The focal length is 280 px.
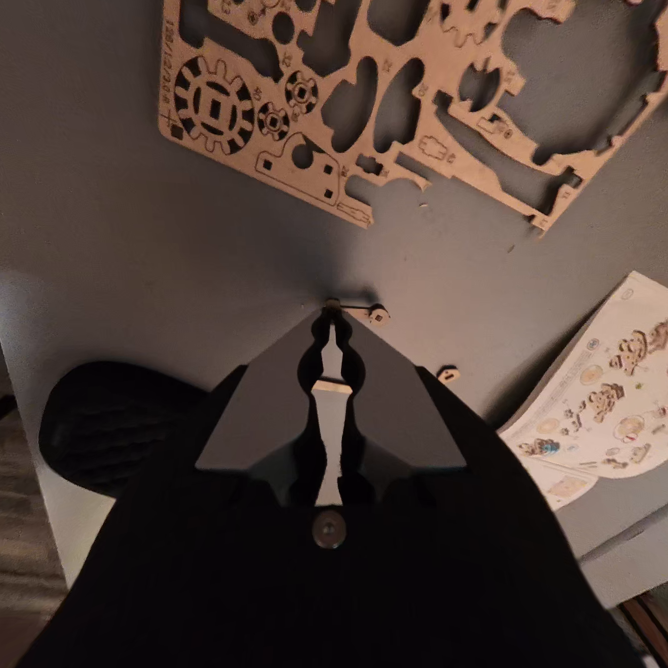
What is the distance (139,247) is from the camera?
14.5 cm

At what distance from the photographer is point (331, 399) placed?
0.20m

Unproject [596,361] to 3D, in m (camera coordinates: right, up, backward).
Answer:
(0.170, -0.018, -0.181)

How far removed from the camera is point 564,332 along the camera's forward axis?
0.18 metres

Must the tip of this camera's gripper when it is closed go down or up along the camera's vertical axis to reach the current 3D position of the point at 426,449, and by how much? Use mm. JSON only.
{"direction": "down", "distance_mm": 41}

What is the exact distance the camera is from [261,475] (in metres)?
0.06

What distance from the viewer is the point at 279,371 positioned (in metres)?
0.09

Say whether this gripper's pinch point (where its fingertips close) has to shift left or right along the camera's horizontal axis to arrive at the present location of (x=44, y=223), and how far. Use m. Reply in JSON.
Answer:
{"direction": "left", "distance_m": 0.141}

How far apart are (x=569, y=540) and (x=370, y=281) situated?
0.40 metres

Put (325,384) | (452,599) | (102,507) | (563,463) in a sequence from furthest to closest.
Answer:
(102,507)
(563,463)
(325,384)
(452,599)

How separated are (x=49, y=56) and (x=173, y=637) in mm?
185

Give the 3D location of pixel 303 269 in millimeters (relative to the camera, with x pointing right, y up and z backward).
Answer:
(-16, 35, -154)

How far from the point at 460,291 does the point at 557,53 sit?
0.10 meters

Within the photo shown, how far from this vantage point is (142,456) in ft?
0.65

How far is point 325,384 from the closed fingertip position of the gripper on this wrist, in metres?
0.06

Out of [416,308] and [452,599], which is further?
[416,308]

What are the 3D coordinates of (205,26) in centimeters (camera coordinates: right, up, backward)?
(-4.7, 11.3, -10.2)

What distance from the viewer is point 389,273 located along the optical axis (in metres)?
0.16

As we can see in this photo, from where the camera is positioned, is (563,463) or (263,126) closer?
(263,126)

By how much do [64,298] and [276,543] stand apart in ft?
0.62

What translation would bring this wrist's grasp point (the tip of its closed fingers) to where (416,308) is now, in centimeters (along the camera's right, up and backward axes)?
(5.1, 0.2, -1.5)

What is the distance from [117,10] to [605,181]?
217 mm

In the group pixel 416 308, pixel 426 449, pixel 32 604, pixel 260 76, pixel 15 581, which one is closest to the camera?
pixel 426 449

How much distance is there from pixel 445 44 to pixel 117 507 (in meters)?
0.17

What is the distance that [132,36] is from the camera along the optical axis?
0.10 metres

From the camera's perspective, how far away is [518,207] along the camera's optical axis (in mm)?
135
